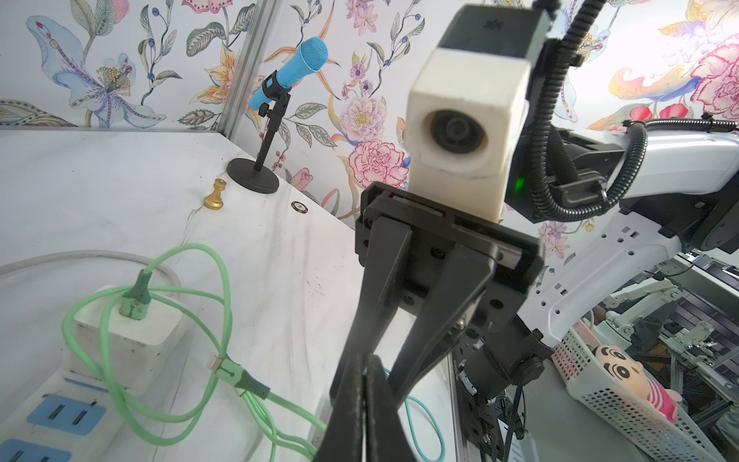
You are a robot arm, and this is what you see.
Question: Is the gold pawn left or right of the robot hand?
Answer: Measured against the claw, the gold pawn lies left.

Question: Determine the lateral and vertical displacement of the end effector required to align it with the power strip in the gripper frame.
Answer: You point straight at the power strip after moving 18.6 centimeters left and 8.7 centimeters down.

